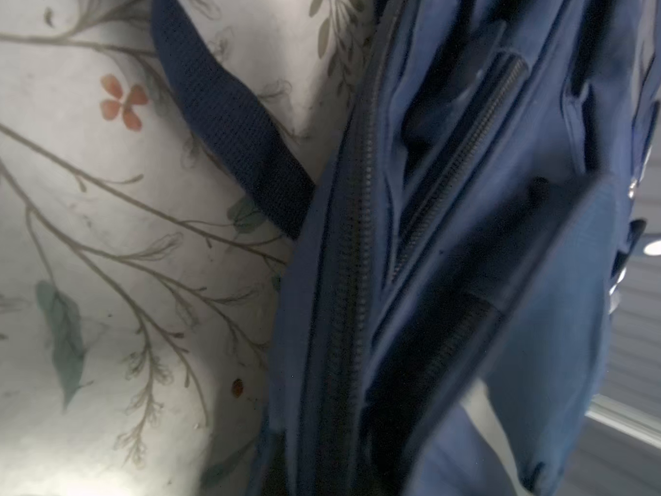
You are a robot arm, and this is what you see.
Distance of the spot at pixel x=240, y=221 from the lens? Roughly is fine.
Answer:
Approximately 0.12 m.
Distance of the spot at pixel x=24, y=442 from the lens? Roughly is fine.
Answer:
Approximately 0.08 m.
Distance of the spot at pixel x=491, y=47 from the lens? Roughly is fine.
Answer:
Approximately 0.12 m.
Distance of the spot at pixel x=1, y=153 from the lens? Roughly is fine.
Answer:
Approximately 0.07 m.
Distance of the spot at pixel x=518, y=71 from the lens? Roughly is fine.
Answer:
Approximately 0.11 m.
